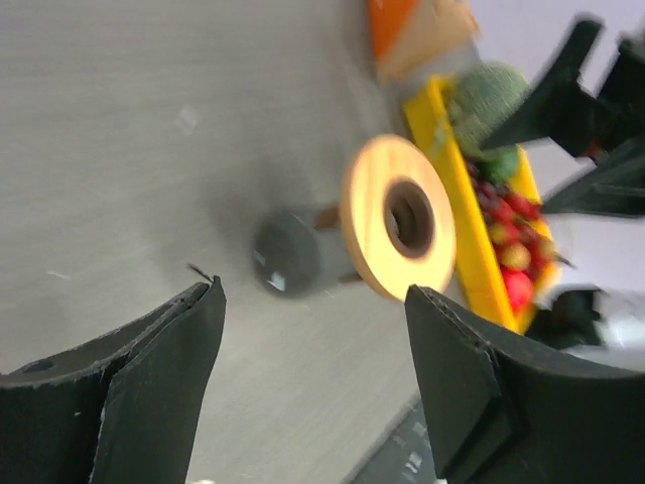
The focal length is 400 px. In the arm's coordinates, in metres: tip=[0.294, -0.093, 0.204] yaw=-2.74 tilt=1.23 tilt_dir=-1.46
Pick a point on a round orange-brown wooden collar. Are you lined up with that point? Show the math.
Round orange-brown wooden collar: at (393, 184)
Where the gripper would land, going straight down: (155, 318)
Error right in the picture ≈ 0.107 m
Error up in the picture ≈ 0.088 m
Picture right, in the arm's axes = (cos(yaw), sin(yaw)) = (cos(-2.74), sin(-2.74)) = (-0.920, -0.391)
Picture up, in the arm's axes = (-sin(yaw), cos(yaw)) = (0.391, -0.920)
Move = error right × picture right + error up × picture up = 0.107 × (-0.920, -0.391) + 0.088 × (0.391, -0.920) = (-0.064, -0.123) m
Goal = tip + move = (0.294, -0.093) + (-0.064, -0.123) = (0.230, -0.216) m
Length of the move = √((-0.064)² + (-0.123)²) = 0.139 m
Lined up (within 0.02 m)? 0.139 ≥ 0.02, so no
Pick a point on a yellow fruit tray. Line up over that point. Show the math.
Yellow fruit tray: at (426, 115)
Where the gripper would land, going straight down: (155, 318)
Error right in the picture ≈ 0.316 m
Error up in the picture ≈ 0.280 m
Picture right, in the arm's axes = (cos(yaw), sin(yaw)) = (cos(-2.74), sin(-2.74)) = (-0.920, -0.391)
Picture up, in the arm's axes = (-sin(yaw), cos(yaw)) = (0.391, -0.920)
Move = error right × picture right + error up × picture up = 0.316 × (-0.920, -0.391) + 0.280 × (0.391, -0.920) = (-0.181, -0.381) m
Goal = tip + move = (0.294, -0.093) + (-0.181, -0.381) = (0.113, -0.474) m
Length of the move = √((-0.181)² + (-0.381)²) = 0.422 m
Lined up to begin with (within 0.02 m)? 0.422 ≥ 0.02, so no
